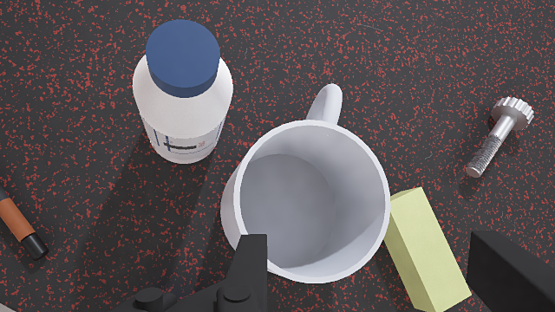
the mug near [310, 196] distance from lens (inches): 11.6
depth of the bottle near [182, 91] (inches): 6.8
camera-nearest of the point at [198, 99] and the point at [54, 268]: point at [198, 99]
